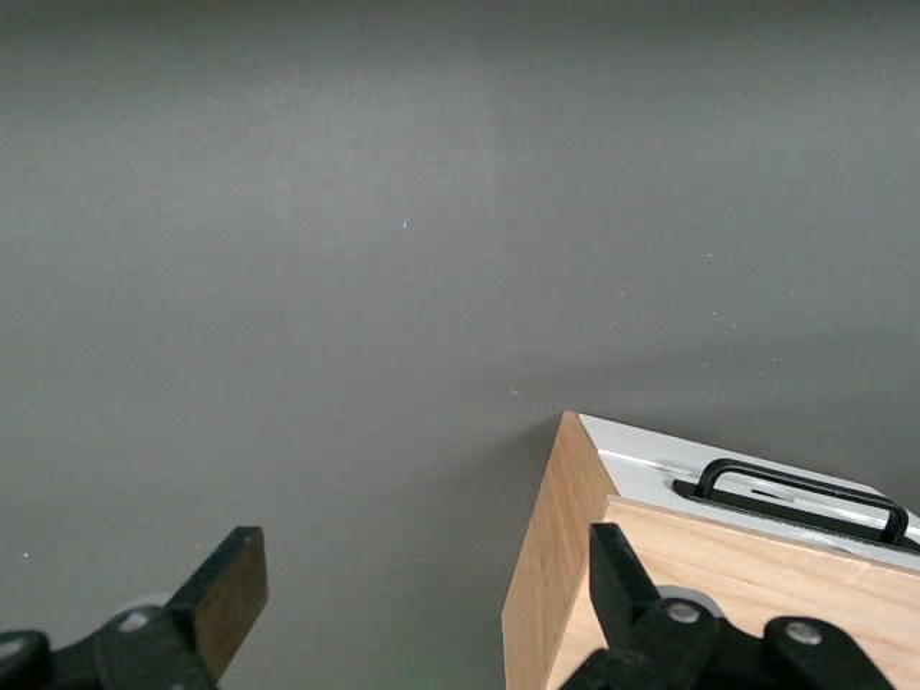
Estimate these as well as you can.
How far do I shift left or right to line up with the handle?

Right: 339 mm.

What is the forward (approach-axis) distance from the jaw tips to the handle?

252 mm.

